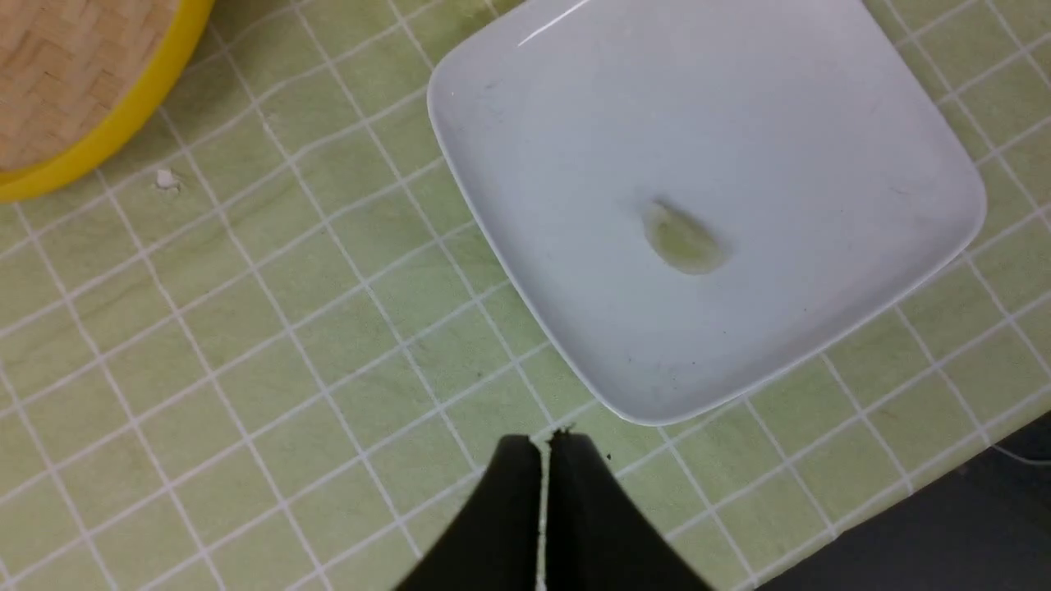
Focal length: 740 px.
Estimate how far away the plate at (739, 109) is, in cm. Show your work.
True span: about 23.9 cm
Edge pixels: (511, 278), (887, 40)
Apparent span = sqrt((887 - 511)^2 + (278 - 40)^2) = 445 px
Distance from the camera = focal length * true span / apparent span = 740 * 23.9 / 445 = 39.7 cm
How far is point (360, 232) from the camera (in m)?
0.408
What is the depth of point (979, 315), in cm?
40.0
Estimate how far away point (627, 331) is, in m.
0.397
